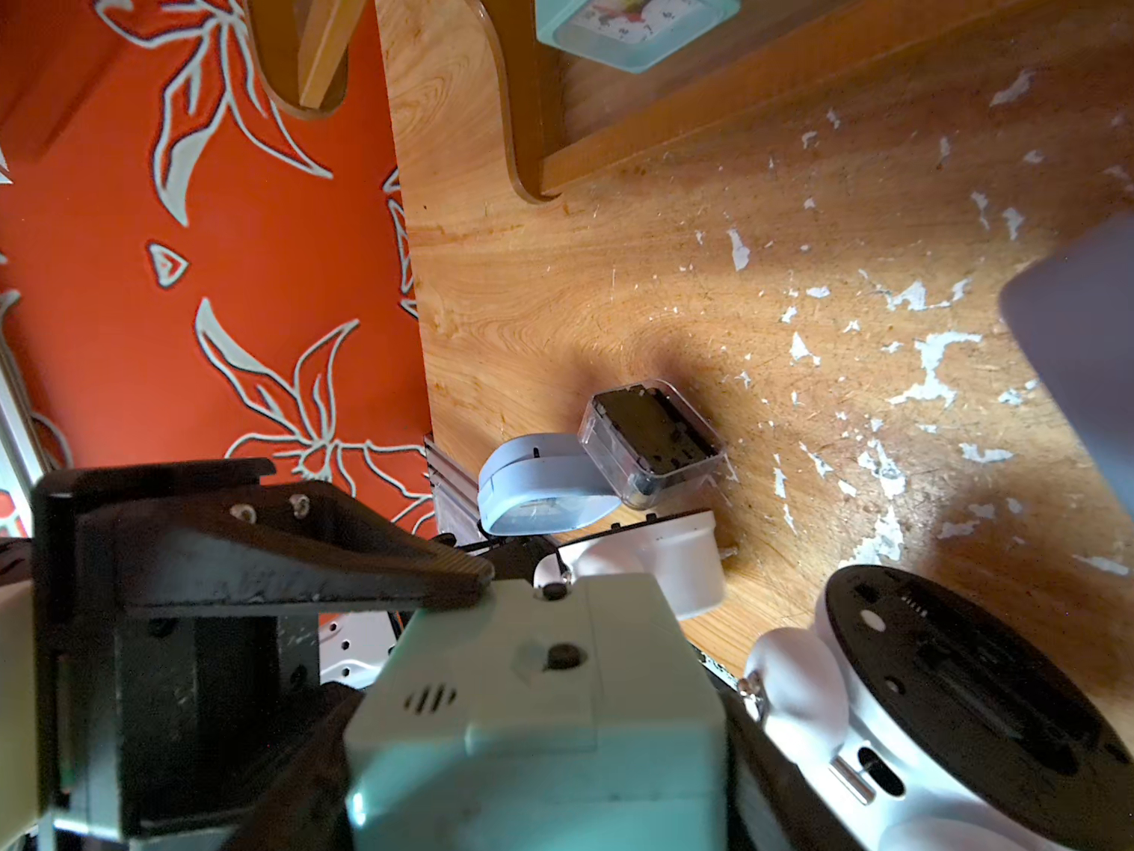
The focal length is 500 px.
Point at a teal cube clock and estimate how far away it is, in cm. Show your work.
Location: (626, 35)
Edge pixels: (537, 36), (700, 36)
Size in pixels = 700 − 537 = 163 px
True size ≈ 6.8 cm
Depth = focal length × true size / size in pixels = 500 × 6.8 / 163 = 20.9 cm
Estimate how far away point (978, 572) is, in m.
0.186
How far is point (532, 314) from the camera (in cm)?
41.2
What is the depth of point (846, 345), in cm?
20.8
